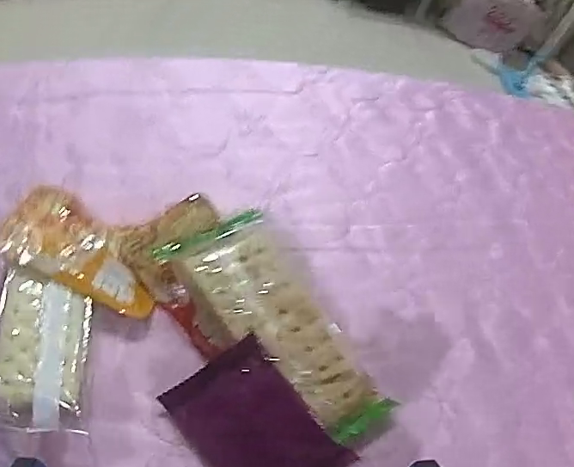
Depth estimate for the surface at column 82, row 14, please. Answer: About 122.0 cm
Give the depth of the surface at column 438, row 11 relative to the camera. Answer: About 168.1 cm
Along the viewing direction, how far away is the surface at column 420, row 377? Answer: About 27.7 cm
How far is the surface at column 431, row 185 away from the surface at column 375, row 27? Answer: About 130.6 cm
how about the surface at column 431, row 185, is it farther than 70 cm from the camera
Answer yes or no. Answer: No
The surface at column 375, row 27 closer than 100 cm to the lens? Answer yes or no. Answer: No
